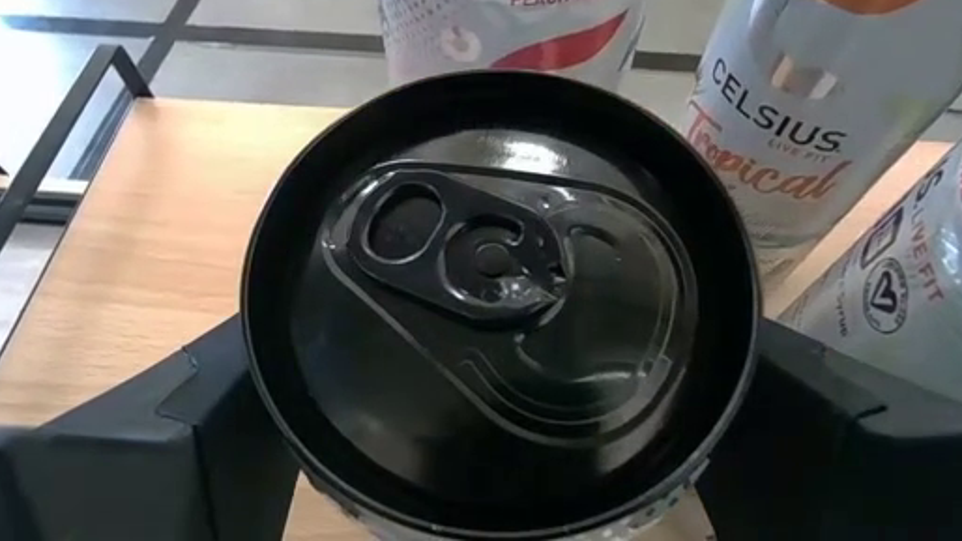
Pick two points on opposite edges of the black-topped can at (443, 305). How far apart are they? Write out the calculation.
Real size ≈ 5.9 cm
Opposite edges: (242, 305), (757, 305)
Size in the image = 757 - 242 = 515 px
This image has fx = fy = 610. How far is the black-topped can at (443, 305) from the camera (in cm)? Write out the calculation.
Distance from the camera = focal length · real size / size in the image = 610 · 5.9 / 515 = 7.0 cm
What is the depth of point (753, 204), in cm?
16.9
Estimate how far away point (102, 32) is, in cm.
178.2
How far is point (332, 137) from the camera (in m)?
0.080
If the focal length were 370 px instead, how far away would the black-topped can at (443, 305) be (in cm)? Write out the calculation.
Distance from the camera = focal length · real size / size in the image = 370 · 5.9 / 515 = 4.2 cm
